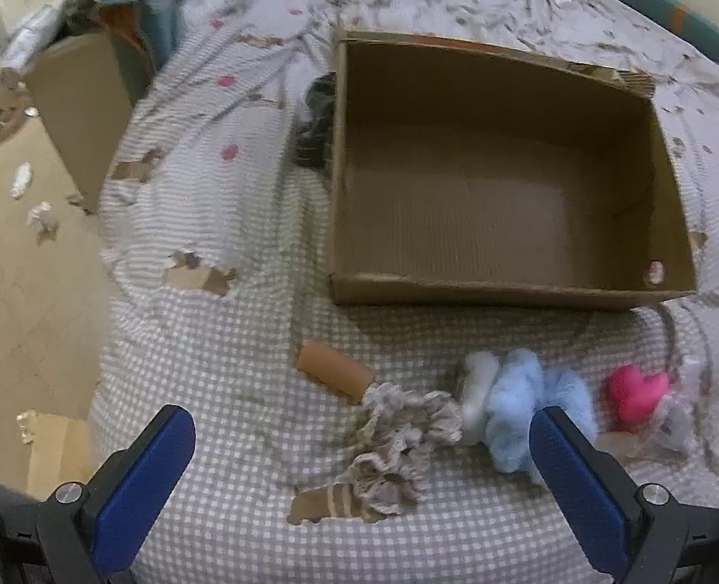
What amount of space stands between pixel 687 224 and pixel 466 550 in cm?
29.9

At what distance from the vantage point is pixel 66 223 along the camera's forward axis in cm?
103.2

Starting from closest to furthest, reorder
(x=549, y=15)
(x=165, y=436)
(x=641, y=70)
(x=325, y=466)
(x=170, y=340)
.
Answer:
(x=165, y=436) < (x=325, y=466) < (x=170, y=340) < (x=641, y=70) < (x=549, y=15)

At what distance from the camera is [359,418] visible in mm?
258

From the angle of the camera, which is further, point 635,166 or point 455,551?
point 635,166

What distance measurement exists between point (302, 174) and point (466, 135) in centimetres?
17.1

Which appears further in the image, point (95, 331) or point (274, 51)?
point (95, 331)

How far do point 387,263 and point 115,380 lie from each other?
0.245m

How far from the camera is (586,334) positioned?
289 mm

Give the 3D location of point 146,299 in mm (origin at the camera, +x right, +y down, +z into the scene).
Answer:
(-186, 7, 314)

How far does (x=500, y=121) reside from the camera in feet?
1.126

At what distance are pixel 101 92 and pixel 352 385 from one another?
0.829 metres

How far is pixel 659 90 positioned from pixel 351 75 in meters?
0.797

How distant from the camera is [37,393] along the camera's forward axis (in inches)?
29.18

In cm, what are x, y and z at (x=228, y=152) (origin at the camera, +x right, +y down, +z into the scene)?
(-14.6, -15.5, 40.8)

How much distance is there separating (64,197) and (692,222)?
5.447 ft

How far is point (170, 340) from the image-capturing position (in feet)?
0.936

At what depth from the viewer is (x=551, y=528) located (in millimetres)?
204

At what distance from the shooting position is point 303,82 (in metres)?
0.505

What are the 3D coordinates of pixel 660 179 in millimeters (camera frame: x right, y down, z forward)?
(268, -100, 270)

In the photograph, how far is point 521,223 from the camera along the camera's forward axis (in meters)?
0.343

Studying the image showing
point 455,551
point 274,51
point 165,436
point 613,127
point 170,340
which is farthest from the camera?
point 274,51
